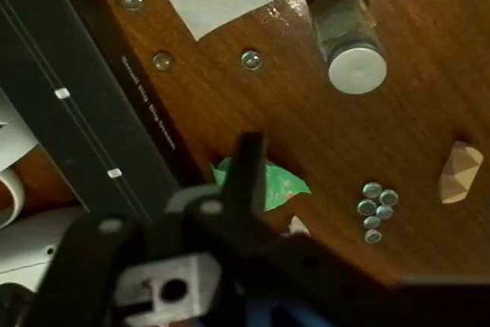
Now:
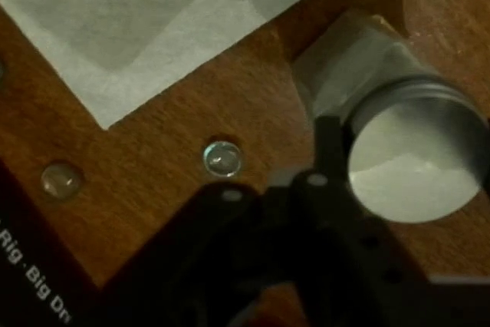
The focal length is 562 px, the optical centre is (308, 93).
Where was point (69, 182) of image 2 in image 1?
[167, 62]
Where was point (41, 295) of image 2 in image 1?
[156, 119]
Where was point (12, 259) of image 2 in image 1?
[144, 99]
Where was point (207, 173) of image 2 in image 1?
[241, 67]
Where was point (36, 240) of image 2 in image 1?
[149, 91]
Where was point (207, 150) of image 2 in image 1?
[244, 55]
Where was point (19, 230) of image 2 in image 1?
[144, 85]
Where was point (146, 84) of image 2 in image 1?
[218, 18]
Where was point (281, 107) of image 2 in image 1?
[285, 37]
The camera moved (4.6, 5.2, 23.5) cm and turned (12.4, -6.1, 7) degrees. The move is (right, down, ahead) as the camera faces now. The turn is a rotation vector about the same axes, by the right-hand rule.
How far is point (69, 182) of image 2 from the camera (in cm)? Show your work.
Same point in image 1: (167, 62)
Lens distortion: small
Without the rotation = (167, 62) rotated by (-12.4, 6.1, -7) degrees = (232, 197)
Parallax in x = 232 - 69 = 163 px
Pixels from centre = 232 - 308 = -76 px
Depth = (focal length * move right - pixels from centre * move ahead) / parallax = (562 * 4.6 - (-76) * 23.5) / 163 = (2585.2 - (-1786)) / 163 = 4371.2 / 163 = 26.8 cm
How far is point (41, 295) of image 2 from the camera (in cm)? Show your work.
Same point in image 1: (156, 119)
Lens distortion: small
Without the rotation = (156, 119) rotated by (-12.4, 6.1, -7) degrees = (226, 257)
Parallax in x = 226 - 41 = 185 px
Pixels from centre = 226 - 308 = -82 px
Depth = (focal length * move right - pixels from centre * move ahead) / parallax = (562 * 4.6 - (-82) * 23.5) / 185 = (2585.2 - (-1927)) / 185 = 4512.2 / 185 = 24.4 cm
